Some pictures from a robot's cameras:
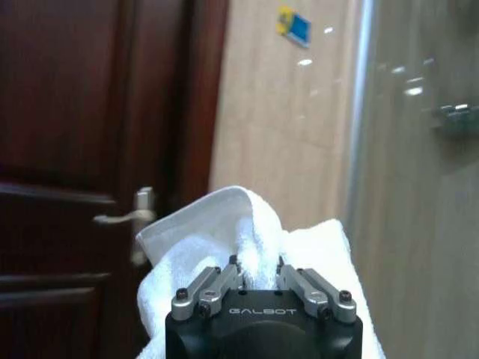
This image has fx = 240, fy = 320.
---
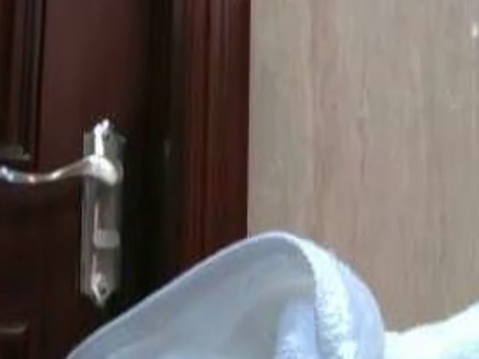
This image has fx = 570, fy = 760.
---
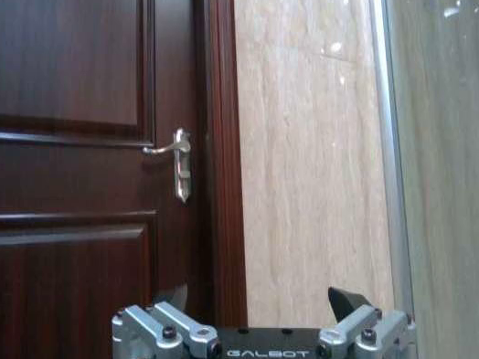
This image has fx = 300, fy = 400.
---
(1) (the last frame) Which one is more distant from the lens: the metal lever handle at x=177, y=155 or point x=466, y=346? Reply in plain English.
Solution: Between the metal lever handle at x=177, y=155 and point x=466, y=346, the one lying at greater depth is point x=466, y=346.
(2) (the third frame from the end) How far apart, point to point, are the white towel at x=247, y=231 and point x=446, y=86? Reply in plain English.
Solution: Measured point to point, the white towel at x=247, y=231 and point x=446, y=86 are 150.9 cm apart.
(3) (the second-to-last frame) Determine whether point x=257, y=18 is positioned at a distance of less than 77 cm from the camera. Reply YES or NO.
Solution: YES.
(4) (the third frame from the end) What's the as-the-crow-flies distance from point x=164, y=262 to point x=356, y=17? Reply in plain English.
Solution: Point x=164, y=262 and point x=356, y=17 are 91.5 cm apart.
